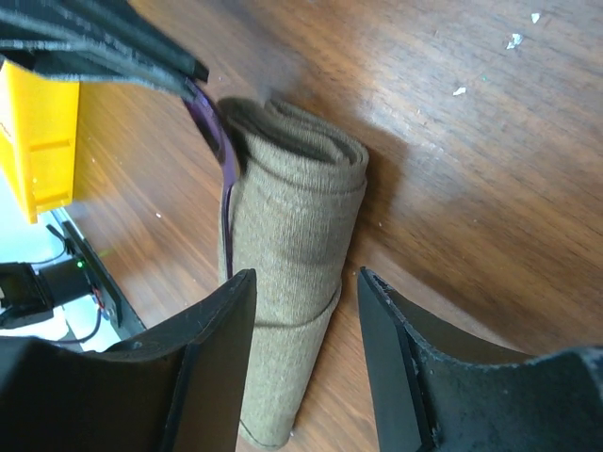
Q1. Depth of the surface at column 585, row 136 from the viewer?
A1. About 9.9 cm.

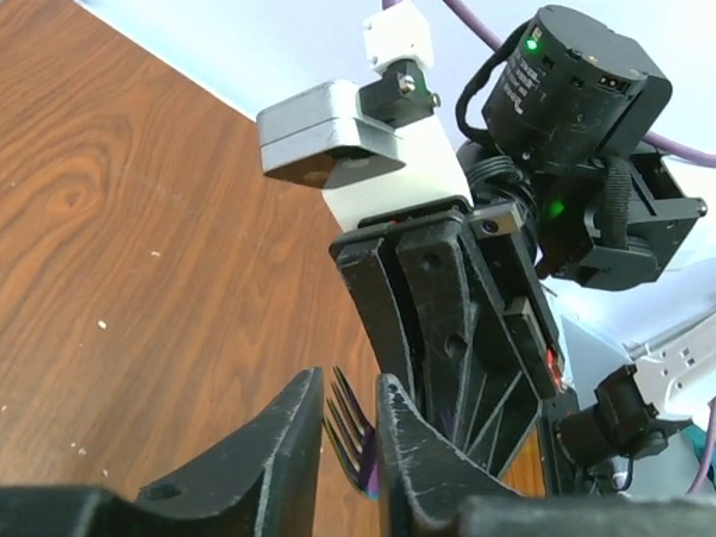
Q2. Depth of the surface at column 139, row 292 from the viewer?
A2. About 43.4 cm.

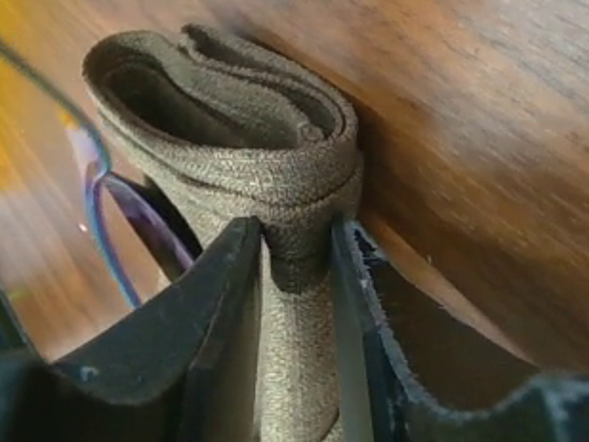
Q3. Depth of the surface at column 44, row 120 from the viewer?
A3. About 34.6 cm.

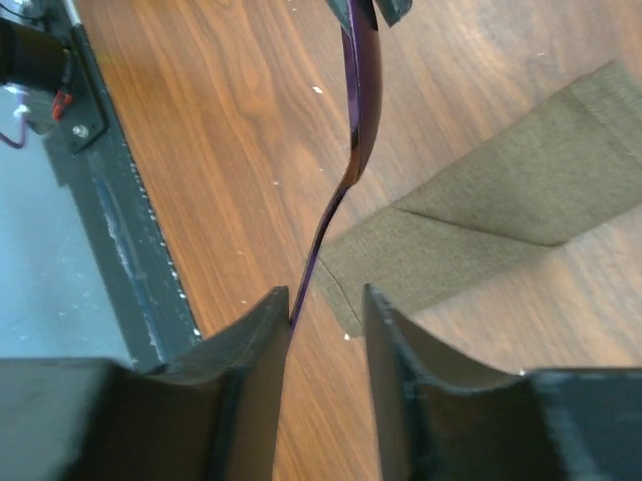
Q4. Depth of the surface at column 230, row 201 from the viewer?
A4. About 38.7 cm.

